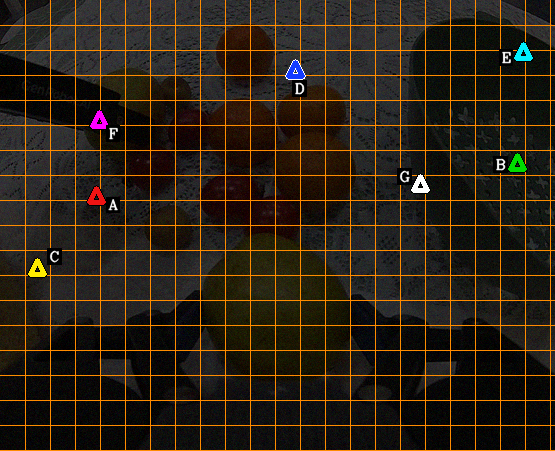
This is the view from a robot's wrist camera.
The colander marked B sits 21.3 cm from the camera.
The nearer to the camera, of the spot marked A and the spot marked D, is the spot marked A.
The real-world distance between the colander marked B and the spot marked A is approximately 33.3 cm.
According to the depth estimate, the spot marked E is 17.2 cm from the camera.
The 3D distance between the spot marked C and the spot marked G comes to 26.6 cm.
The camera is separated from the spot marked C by 20.1 cm.
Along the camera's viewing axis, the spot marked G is 16.4 cm out.
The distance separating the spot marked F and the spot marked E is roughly 28.1 cm.
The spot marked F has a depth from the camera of 12.3 cm.
